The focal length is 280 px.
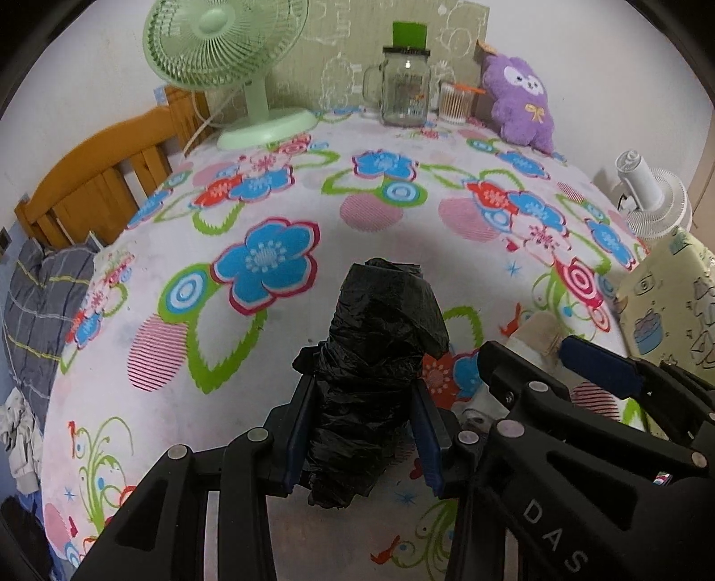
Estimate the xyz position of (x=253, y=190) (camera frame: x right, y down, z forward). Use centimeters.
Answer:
(-11.1, -12.6, 24.8)

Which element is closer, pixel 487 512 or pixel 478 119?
pixel 487 512

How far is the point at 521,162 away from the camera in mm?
307

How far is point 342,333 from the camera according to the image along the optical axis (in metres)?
0.097

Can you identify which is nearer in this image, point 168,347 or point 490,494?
point 490,494

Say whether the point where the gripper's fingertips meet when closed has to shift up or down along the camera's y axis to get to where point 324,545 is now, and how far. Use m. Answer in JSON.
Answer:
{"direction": "down", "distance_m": 0.070}

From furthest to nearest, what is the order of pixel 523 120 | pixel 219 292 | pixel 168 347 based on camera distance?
1. pixel 523 120
2. pixel 219 292
3. pixel 168 347

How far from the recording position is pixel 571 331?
15.1 centimetres

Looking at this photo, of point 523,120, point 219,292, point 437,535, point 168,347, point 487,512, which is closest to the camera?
point 487,512

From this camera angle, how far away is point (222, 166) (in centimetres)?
29.4

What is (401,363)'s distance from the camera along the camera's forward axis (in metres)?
0.103

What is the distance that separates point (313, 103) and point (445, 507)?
1.991 ft

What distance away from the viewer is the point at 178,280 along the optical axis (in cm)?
18.0

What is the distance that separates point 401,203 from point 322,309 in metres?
0.127

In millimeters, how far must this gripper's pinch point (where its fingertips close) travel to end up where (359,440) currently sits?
38

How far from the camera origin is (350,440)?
9.3 centimetres

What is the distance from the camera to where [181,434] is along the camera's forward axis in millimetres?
117

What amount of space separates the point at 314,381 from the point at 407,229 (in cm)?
14.5

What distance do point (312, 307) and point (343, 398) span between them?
7.7 centimetres

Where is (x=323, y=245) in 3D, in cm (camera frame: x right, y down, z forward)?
(-2.7, -4.8, 19.5)

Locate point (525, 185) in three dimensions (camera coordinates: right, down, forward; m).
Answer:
(0.199, -0.154, 0.264)

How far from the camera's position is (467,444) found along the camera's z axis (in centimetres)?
7.0

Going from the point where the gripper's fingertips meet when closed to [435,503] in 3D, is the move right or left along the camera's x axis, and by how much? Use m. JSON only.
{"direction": "right", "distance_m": 0.035}

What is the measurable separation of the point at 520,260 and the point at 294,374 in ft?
0.601

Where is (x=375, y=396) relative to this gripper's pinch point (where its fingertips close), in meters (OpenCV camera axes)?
(0.006, -0.003, -0.030)

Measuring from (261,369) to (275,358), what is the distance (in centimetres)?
1.1

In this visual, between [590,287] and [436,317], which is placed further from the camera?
[590,287]
